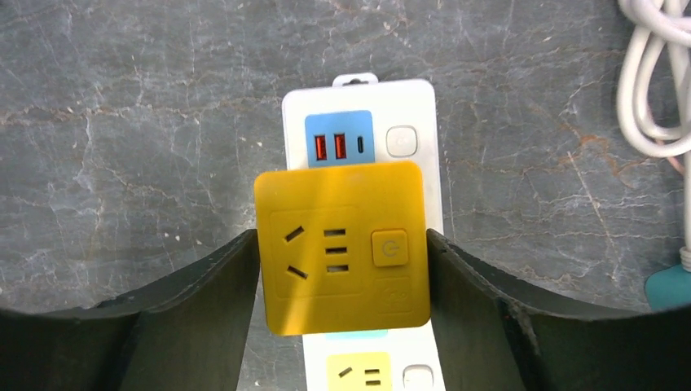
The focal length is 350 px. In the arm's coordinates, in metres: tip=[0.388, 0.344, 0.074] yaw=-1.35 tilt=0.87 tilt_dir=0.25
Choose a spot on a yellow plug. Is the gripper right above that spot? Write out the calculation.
Yellow plug: pixel (341, 212)
Spot straight below the gripper: (339, 236)
Offset right in the image ≈ 0.002 m
Offset up in the image ≈ 0.012 m
Image right, in the arm's axes = (cos(yaw), sin(yaw)) = (cos(-1.35), sin(-1.35)) = (0.219, -0.976)
Image up, in the arm's axes = (-sin(yaw), cos(yaw)) = (0.976, 0.219)
Move = offset right × image right + offset up × image up = 0.002 × (0.219, -0.976) + 0.012 × (0.976, 0.219) = (0.012, 0.001) m
Target = tip + move = (0.388, 0.344) + (0.012, 0.001) = (0.400, 0.345) m
Length of the move = √(0.012² + 0.001²) = 0.012 m
Lined up (within 0.02 m)? 0.012 < 0.02, so yes
